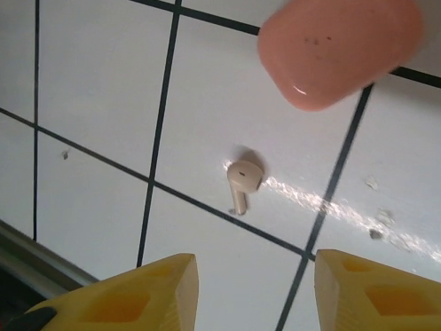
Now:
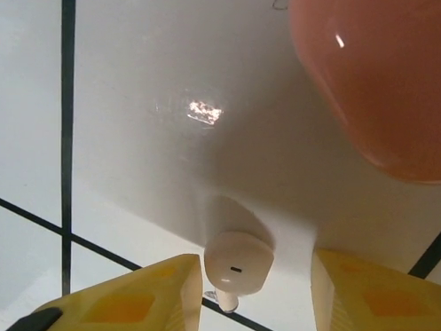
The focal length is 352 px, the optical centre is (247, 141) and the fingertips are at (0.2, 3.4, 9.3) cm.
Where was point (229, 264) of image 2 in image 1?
[238, 170]
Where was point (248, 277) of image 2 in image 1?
[249, 181]
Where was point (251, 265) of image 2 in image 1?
[250, 172]
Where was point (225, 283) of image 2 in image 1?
[237, 185]
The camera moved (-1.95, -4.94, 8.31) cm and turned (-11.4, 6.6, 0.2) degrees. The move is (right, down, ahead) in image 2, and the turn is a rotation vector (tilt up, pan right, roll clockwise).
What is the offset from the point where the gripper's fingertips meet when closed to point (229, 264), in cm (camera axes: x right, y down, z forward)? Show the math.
Same point in image 1: (238, 170)
Lens distortion: small
With the camera's turn undone = (238, 170) rotated by (11.4, -6.6, -0.2) degrees = (197, 100)
Shift in y = 100 − 264 = -164 px
Pixels from centre = 100 − 141 = -41 px
Depth = (focal length × move down − pixels from centre × move ahead) ÷ shift = (352 × (-4.94) − (-41) × 8.31) ÷ (-164) = (-1738.88 − (-340.71)) ÷ (-164) = -1398.17 ÷ (-164) = 8.5 cm
Right of the camera = (x − centre x) × depth ÷ focal length = (229 − 247) × 8.5 ÷ 352 = -0.4 cm
Down from the camera = (y − centre y) × depth ÷ focal length = (264 − 141) × 8.5 ÷ 352 = 3.0 cm
From the fingertips = (right, down, depth) − fingertips = (-0.4, 3.0, 8.5) − (0.2, 3.4, 9.3) = (-0.6, -0.4, -0.8) cm
Is that point where the fingertips would close? yes
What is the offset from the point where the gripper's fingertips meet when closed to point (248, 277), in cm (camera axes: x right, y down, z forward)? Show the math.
Same point in image 1: (249, 181)
Lens distortion: small
With the camera's turn undone = (249, 181) rotated by (11.4, -6.6, -0.2) degrees = (208, 111)
Shift in y = 111 − 277 = -166 px
Pixels from centre = 111 − 141 = -30 px
Depth = (focal length × move down − pixels from centre × move ahead) ÷ shift = (352 × (-4.94) − (-30) × 8.31) ÷ (-166) = (-1738.88 − (-249.3)) ÷ (-166) = -1489.58 ÷ (-166) = 9.0 cm
Right of the camera = (x − centre x) × depth ÷ focal length = (248 − 247) × 9.0 ÷ 352 = 0.0 cm
Down from the camera = (y − centre y) × depth ÷ focal length = (277 − 141) × 9.0 ÷ 352 = 3.5 cm
From the fingertips = (right, down, depth) − fingertips = (0.0, 3.5, 9.0) − (0.2, 3.4, 9.3) = (-0.2, 0.1, -0.3) cm
Is that point where the fingertips would close? yes
